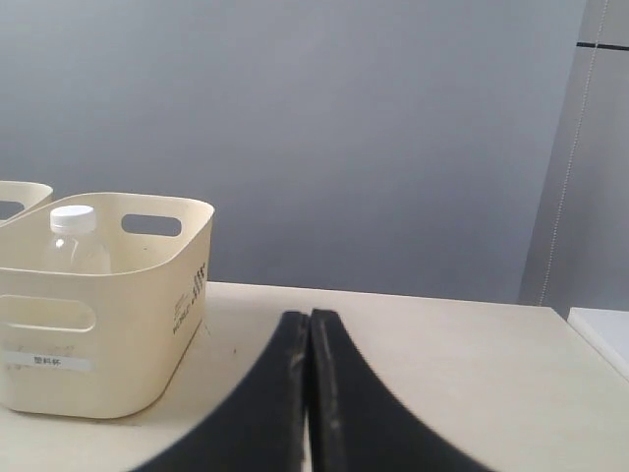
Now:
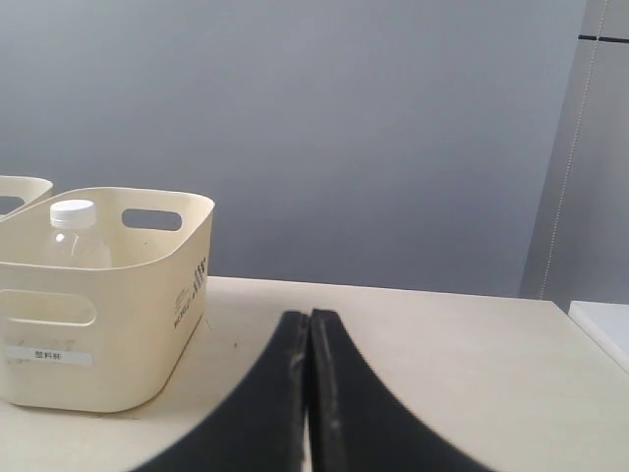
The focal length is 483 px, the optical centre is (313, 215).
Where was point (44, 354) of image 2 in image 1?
[43, 360]
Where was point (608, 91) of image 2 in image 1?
[607, 98]
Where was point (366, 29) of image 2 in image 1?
[365, 35]
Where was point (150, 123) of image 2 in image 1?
[151, 128]
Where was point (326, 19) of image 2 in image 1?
[326, 25]
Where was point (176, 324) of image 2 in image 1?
[175, 329]
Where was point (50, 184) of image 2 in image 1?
[50, 189]
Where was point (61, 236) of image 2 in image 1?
[61, 241]
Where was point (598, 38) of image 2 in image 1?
[596, 46]
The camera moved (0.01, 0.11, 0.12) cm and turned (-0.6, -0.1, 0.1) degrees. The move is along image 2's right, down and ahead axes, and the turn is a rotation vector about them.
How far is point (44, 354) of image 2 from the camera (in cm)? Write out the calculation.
Same point in image 1: (43, 360)
Lens distortion: small
With the camera's turn undone = (43, 360) rotated by (0.6, 0.1, -0.1) degrees = (45, 355)
Parallax in x = 45 - 44 = 1 px, too small to triangulate
Depth by eye ≈ 40.7 cm
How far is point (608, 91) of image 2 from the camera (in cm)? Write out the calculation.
Same point in image 1: (607, 98)
Lens distortion: small
With the camera's turn undone = (607, 98) rotated by (0.6, 0.1, -0.1) degrees = (609, 92)
Parallax in x = 609 - 608 = 1 px, too small to triangulate
Depth by eye ≈ 97.1 cm
